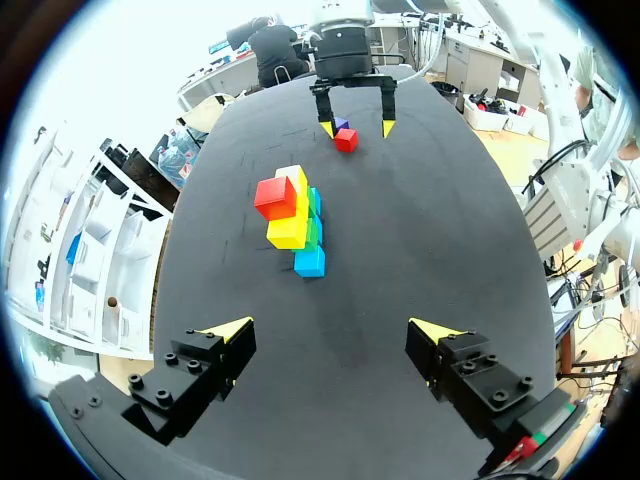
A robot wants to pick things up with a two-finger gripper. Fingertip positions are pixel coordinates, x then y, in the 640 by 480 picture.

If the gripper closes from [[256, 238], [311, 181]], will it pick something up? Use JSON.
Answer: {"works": true}

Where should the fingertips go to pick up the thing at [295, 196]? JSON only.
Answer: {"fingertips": [[250, 229], [321, 184]]}

